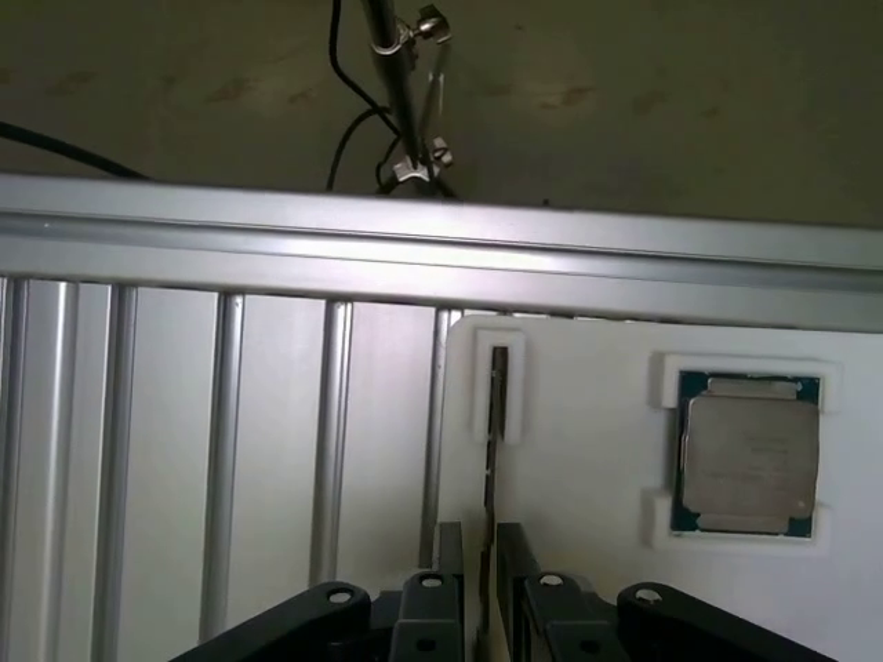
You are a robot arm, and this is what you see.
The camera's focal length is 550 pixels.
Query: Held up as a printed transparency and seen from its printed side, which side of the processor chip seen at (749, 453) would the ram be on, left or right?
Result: Left.
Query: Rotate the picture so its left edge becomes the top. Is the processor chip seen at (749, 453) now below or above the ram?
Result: Below.
